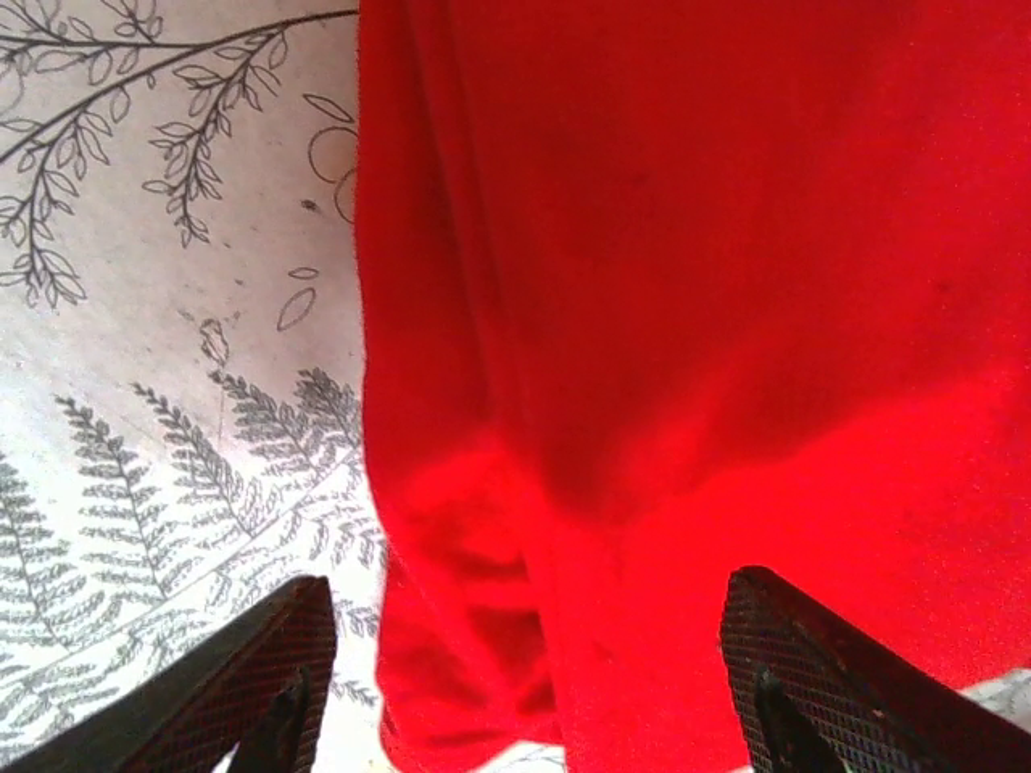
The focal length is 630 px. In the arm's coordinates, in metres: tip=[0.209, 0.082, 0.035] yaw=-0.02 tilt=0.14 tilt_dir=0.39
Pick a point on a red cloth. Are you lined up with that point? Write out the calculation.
Red cloth: at (696, 261)
Spot straight below the gripper: (517, 537)
Gap right in the picture ≈ 0.029 m
Gap up in the picture ≈ 0.048 m
Picture right, in the arm's axes = (cos(yaw), sin(yaw)) = (cos(-0.02), sin(-0.02)) = (1.000, -0.020)
Picture up, in the arm's axes = (-sin(yaw), cos(yaw)) = (0.020, 1.000)
Move = gap right × picture right + gap up × picture up = 0.029 × (1.000, -0.020) + 0.048 × (0.020, 1.000) = (0.030, 0.047) m
New position = tip + move = (0.209, 0.082) + (0.030, 0.047) = (0.239, 0.129) m
Length of the move = √(0.030² + 0.047²) = 0.056 m
Lined up (within 0.02 m)? 0.056 ≥ 0.02, so no
